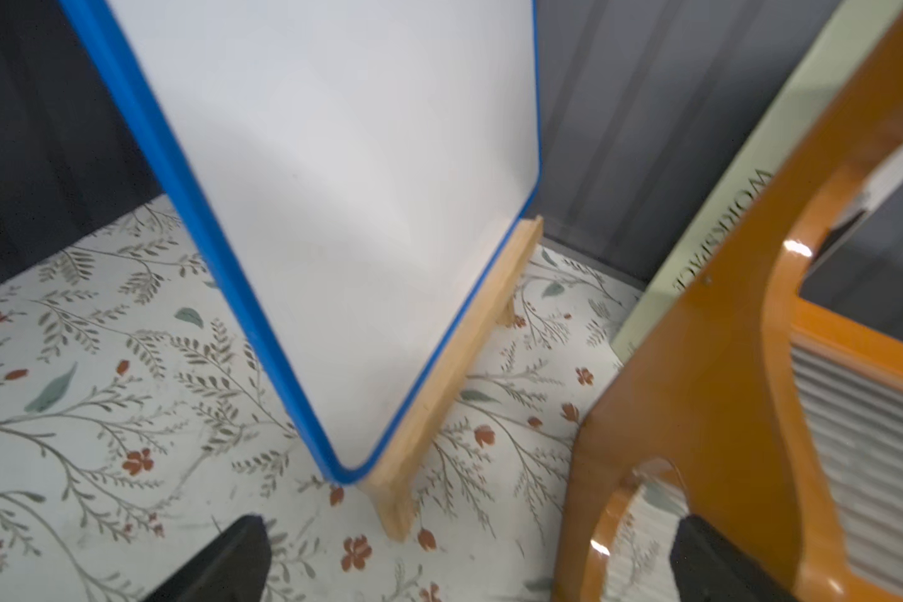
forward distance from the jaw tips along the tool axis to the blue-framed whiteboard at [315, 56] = 4 in
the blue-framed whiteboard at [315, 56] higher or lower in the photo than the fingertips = higher
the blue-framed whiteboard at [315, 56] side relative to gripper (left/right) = left
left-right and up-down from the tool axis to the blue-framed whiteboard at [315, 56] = left: 2 in, then up: 4 in
